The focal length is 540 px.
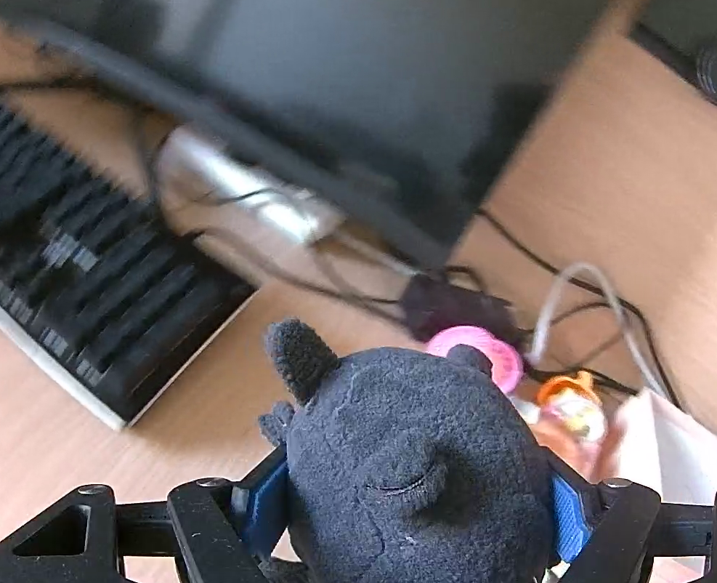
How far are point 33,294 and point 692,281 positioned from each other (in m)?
0.529

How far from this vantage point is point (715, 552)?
0.062 m

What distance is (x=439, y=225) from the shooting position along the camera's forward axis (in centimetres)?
36.1

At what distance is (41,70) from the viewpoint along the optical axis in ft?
1.541

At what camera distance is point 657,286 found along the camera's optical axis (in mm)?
458

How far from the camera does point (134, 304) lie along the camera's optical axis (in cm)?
30.3

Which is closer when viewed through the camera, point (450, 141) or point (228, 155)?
point (450, 141)

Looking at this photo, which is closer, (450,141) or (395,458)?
(395,458)

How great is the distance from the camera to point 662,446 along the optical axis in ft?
1.448

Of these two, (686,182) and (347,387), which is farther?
(686,182)

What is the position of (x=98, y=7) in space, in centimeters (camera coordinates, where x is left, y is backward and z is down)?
(21.8, -36.8, -23.4)

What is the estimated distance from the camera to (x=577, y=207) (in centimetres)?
45.6

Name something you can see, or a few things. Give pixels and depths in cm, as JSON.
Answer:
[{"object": "black plush toy", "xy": [403, 470], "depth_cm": 9.7}, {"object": "monitor", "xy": [301, 12], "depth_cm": 33.5}, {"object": "black keyboard", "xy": [40, 238], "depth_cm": 30.6}]

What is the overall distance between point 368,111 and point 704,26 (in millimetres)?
280

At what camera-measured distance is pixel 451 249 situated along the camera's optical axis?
1.194 ft

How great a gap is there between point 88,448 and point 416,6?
324mm

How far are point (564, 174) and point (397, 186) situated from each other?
0.181m

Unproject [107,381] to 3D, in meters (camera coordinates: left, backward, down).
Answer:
(0.136, -0.269, 0.046)
